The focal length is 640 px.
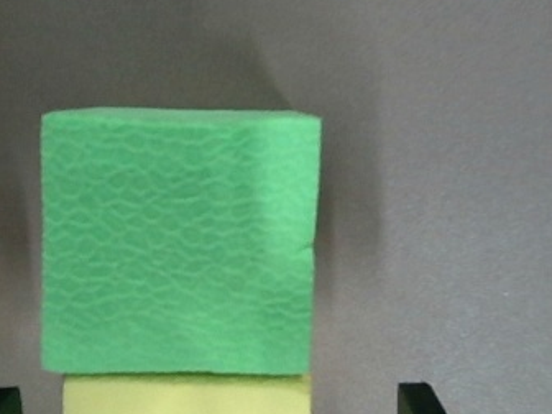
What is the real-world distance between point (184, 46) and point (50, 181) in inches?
2.81

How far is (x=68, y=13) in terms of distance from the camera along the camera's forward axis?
0.190 meters

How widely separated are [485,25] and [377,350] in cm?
10.6

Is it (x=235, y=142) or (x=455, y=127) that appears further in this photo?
(x=455, y=127)

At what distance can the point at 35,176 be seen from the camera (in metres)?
0.198

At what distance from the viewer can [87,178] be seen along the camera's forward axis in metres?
0.140

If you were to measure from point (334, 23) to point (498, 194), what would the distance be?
0.073m

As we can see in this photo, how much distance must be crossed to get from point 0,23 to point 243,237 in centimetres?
11.1

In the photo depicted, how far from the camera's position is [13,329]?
20.7 centimetres

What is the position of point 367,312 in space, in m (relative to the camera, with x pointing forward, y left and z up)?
(0.206, -0.029, -0.033)

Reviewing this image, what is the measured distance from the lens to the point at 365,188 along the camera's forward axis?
19.9 cm

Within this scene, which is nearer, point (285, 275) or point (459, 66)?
point (285, 275)

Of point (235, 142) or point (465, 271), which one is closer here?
point (235, 142)

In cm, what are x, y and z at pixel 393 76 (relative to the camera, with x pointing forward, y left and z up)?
(19.3, -3.6, 4.0)

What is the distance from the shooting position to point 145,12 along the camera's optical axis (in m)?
0.190

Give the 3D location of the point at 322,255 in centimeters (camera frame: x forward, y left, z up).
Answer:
(20.3, -1.5, -1.5)

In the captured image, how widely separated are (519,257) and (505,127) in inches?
1.61

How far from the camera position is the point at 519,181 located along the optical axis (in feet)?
0.650

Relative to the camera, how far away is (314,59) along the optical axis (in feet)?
0.630

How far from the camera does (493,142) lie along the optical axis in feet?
0.644

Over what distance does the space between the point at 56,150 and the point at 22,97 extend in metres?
0.067
